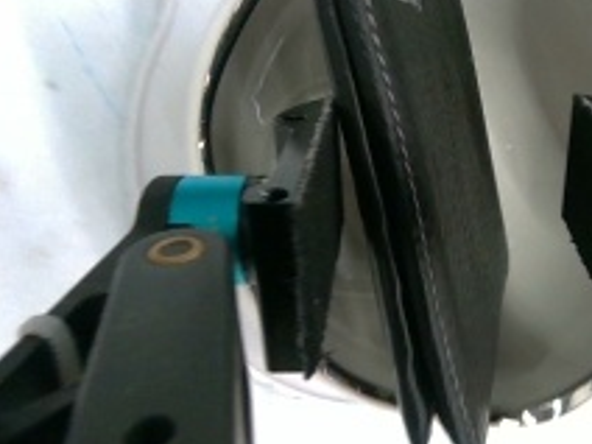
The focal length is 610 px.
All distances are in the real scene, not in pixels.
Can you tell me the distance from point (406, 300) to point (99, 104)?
5.22 inches

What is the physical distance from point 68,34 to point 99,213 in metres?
0.054

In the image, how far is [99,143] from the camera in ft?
0.627

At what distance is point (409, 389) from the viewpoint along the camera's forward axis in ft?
0.324

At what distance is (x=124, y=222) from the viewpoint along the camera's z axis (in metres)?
0.191

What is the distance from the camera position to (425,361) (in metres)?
0.097

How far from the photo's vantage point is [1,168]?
0.181 m

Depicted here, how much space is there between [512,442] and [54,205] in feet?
0.603

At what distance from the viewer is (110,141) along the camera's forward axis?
0.630 ft

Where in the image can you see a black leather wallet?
[417, 152]

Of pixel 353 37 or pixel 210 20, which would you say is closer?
pixel 353 37

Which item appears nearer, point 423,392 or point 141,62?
point 423,392

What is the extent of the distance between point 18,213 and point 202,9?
0.079 meters

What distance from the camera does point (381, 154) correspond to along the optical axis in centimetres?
9.2

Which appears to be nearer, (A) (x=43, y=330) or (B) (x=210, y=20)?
(A) (x=43, y=330)

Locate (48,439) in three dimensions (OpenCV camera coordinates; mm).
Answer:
(-25, 23, 70)

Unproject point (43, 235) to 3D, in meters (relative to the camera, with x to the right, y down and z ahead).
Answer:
(-0.068, 0.003, 0.183)

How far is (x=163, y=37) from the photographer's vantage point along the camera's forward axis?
188 millimetres
